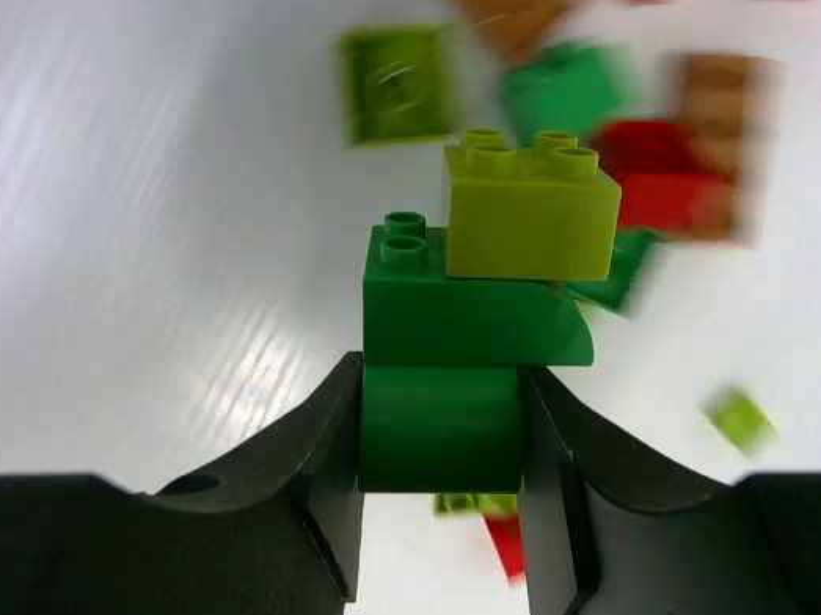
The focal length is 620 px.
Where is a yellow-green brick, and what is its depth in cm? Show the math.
Location: (532, 212)
Edge pixels: (449, 202), (617, 208)
Size in pixels = √((617 - 449)² + (208 - 202)²) = 168 px
Actual size ≈ 3.1 cm
Depth = focal length · actual size / size in pixels = 620 · 3.1 / 168 = 11.4 cm
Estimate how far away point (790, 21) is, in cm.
21.4
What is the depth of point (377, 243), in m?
0.133
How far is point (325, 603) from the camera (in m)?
0.090
